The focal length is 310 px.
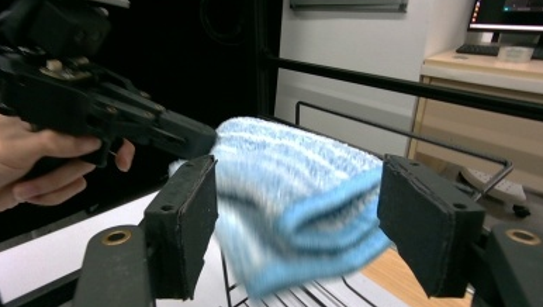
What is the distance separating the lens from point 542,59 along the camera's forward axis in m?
1.142

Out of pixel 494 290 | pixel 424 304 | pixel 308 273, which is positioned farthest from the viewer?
pixel 424 304

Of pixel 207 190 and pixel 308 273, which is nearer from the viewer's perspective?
pixel 207 190

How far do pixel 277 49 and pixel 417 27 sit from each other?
2.115 feet

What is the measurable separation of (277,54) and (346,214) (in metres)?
1.495

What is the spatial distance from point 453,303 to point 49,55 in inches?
20.47

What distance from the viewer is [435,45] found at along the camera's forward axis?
1.268m

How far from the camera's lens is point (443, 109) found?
4.207 ft

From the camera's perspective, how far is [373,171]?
6.37 inches

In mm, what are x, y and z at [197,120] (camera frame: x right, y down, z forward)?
(-385, -173, 1602)

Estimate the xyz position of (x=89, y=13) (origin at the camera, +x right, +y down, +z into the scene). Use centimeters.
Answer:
(-12.6, -9.7, 21.0)

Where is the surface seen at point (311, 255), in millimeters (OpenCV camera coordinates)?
(21, 54, 160)

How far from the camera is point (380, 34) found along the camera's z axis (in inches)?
51.73

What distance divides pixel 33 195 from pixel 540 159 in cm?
144.2

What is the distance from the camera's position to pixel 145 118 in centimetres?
20.0

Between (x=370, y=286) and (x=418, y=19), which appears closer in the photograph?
(x=370, y=286)

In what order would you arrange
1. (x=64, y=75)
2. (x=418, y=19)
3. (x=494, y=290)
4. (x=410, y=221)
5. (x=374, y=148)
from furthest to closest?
(x=374, y=148) → (x=418, y=19) → (x=64, y=75) → (x=410, y=221) → (x=494, y=290)

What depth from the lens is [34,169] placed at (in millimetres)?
213

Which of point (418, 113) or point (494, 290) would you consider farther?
point (418, 113)

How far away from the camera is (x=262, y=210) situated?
167 mm

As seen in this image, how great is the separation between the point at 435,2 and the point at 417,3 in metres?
0.063

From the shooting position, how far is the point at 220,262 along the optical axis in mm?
468

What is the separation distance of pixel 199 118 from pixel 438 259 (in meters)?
1.603
